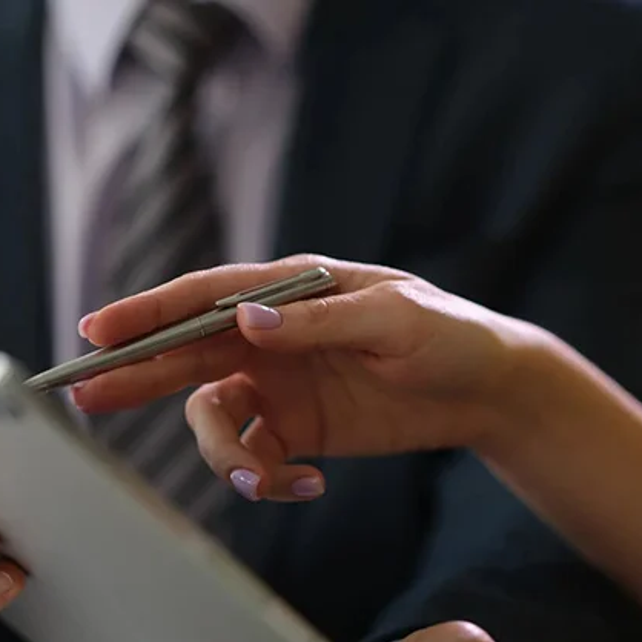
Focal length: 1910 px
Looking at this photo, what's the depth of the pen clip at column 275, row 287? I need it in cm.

The camera sees the pen clip at column 275, row 287 at a depth of 73 cm.

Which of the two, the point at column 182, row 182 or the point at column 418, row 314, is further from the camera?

Comparing the point at column 418, row 314 and the point at column 182, row 182, the more distant object is the point at column 182, row 182.

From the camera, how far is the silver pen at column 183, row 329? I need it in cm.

The distance between the lens and the silver pen at column 183, row 329 is 74 cm.

